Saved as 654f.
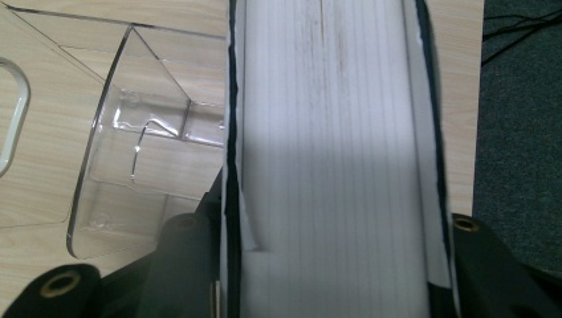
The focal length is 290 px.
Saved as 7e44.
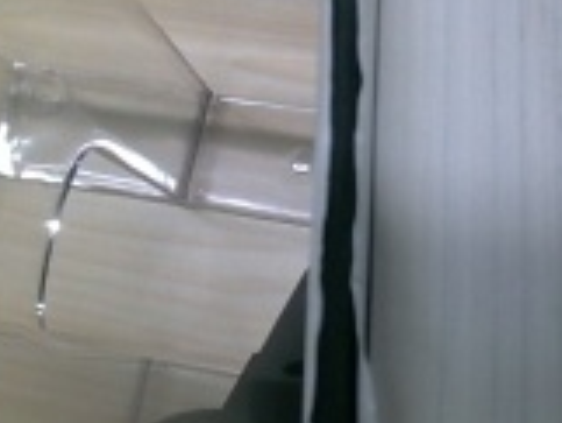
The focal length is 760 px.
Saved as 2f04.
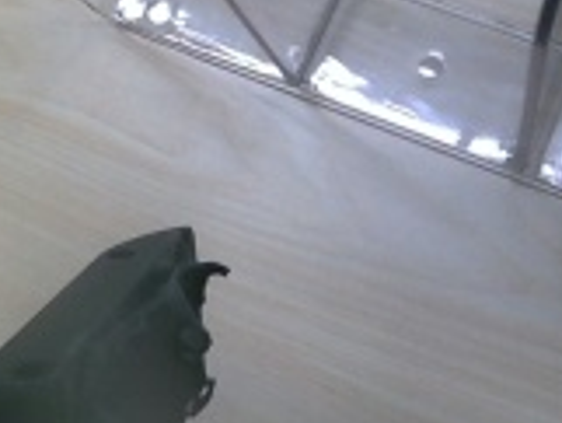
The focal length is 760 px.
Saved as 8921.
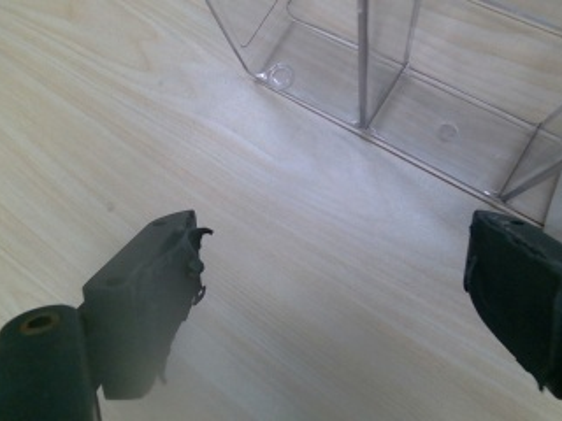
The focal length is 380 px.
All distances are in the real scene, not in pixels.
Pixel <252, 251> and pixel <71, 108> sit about 0.163 metres from each other.
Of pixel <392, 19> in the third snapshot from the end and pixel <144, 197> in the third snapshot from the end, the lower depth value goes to pixel <392, 19> in the third snapshot from the end.
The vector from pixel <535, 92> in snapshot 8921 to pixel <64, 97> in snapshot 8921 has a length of 0.291 metres.
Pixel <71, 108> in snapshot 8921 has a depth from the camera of 0.263 metres.
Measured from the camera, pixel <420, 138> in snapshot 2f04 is 0.247 metres away.
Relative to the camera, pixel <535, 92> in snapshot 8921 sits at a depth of 0.195 metres.
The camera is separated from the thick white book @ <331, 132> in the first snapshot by 0.068 metres.
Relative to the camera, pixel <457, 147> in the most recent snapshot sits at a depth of 0.199 metres.
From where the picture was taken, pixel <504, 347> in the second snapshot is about 0.063 metres away.
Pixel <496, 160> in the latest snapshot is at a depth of 0.193 metres.
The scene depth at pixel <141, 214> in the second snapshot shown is 0.289 metres.
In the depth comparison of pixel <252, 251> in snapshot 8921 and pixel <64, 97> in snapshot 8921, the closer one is pixel <252, 251> in snapshot 8921.
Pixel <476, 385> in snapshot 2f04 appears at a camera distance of 0.230 metres.
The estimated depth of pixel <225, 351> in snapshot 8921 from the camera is 0.210 metres.
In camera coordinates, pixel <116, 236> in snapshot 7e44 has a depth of 0.289 metres.
